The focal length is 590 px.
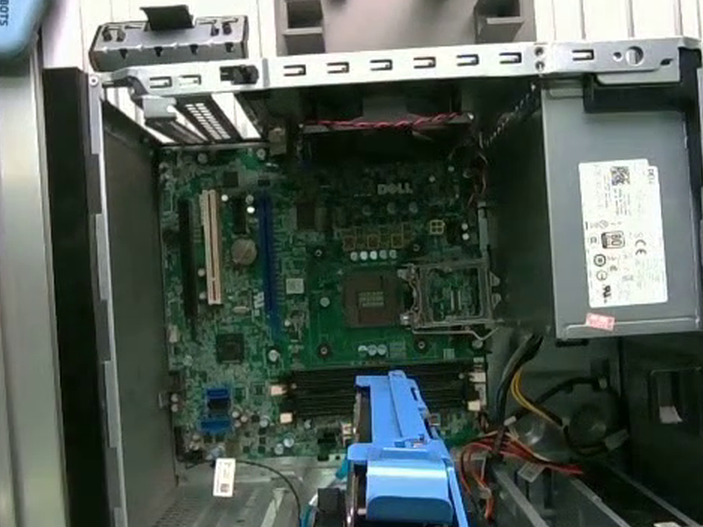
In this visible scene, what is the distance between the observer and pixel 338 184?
1.502ft

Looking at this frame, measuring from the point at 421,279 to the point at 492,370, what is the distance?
0.302ft

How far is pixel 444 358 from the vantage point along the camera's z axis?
1.478 feet

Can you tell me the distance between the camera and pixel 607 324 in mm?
311

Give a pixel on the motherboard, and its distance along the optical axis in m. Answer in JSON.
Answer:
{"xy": [338, 282], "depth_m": 0.454}

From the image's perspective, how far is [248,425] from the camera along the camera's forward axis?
17.72 inches

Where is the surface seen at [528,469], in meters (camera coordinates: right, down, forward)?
(0.127, 0.148, 0.416)

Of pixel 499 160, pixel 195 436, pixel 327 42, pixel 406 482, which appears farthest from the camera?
pixel 327 42

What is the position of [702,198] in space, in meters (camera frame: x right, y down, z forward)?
(0.185, -0.034, 0.307)

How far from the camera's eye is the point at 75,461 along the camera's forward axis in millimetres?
298

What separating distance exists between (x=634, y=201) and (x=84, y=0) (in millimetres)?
443

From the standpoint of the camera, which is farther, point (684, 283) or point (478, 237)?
point (478, 237)

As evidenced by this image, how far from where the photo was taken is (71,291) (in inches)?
11.87

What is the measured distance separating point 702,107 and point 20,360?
0.506 m

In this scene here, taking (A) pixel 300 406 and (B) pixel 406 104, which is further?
(A) pixel 300 406

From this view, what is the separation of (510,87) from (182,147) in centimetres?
24.6

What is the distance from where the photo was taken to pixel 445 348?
0.451 metres

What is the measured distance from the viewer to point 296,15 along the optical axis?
0.447 m
